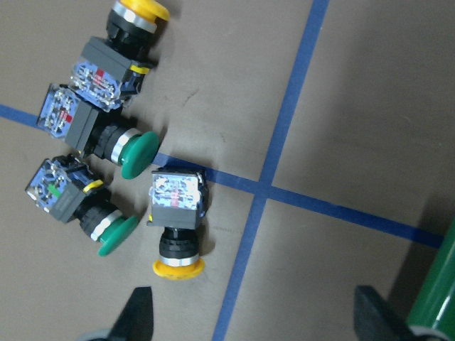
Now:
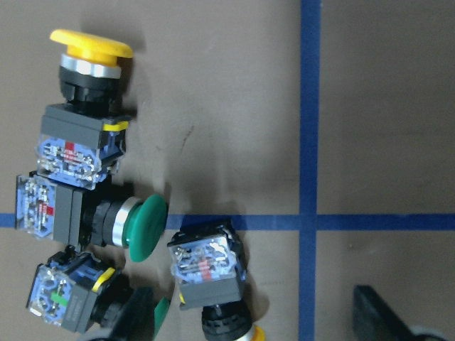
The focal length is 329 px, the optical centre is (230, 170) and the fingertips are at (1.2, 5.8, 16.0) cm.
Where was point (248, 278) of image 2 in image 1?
[204, 219]
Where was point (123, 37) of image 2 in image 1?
[165, 2]
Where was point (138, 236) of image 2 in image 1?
[132, 159]
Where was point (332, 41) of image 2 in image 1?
[321, 57]
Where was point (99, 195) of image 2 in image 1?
[110, 119]
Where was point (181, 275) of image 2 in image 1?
[155, 198]
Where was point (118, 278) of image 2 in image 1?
[103, 191]
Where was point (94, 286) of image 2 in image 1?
[85, 188]
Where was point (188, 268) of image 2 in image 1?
[162, 194]
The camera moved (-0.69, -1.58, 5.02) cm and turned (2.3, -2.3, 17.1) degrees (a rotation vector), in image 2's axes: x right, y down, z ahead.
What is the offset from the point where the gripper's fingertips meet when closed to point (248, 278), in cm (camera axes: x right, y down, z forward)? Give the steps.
Same point in image 1: (204, 219)
Lens distortion: small
Corrected for the turn = (204, 219) rotated by (-2.3, 2.3, -17.1) degrees = (235, 236)
Disparity in y = 236 - 278 = -42 px
Pixels from centre = 236 - 170 = 66 px
Depth = (focal length × move down - pixels from centre × move ahead) / disparity = (329 × (-1.58) - 66 × 5.02) / (-42) = (-519.82 - 331.32) / (-42) = -851.14 / (-42) = 20.3 cm
Right of the camera = (x - centre x) × depth / focal length = (248 - 230) × 20.3 / 329 = 1.1 cm
Down from the camera = (y - centre y) × depth / focal length = (278 - 170) × 20.3 / 329 = 6.7 cm
Offset = (right, down, depth) - fingertips = (1.1, 6.7, 20.3) - (1.2, 5.8, 16.0) = (-0.1, 0.9, 4.3) cm
Is that point where the fingertips would close? no
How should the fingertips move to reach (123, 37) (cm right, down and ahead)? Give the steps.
Same point in image 1: (165, 2)
Lens distortion: small
Corrected for the turn = (165, 2) rotated by (-2.3, 2.3, -17.1) degrees = (136, 43)
Disparity in x = 136 - 123 = 13 px
Pixels from centre = 136 - 230 = -94 px
Depth = (focal length × move right - pixels from centre × move ahead) / disparity = (329 × (-0.69) - (-94) × 5.02) / 13 = (-227.01 - (-471.88)) / 13 = 244.87 / 13 = 18.8 cm
Right of the camera = (x - centre x) × depth / focal length = (123 - 230) × 18.8 / 329 = -6.1 cm
Down from the camera = (y - centre y) × depth / focal length = (37 - 170) × 18.8 / 329 = -7.6 cm
Offset = (right, down, depth) - fingertips = (-6.1, -7.6, 18.8) - (1.2, 5.8, 16.0) = (-7.3, -13.4, 2.8) cm
Is that point where the fingertips would close? no
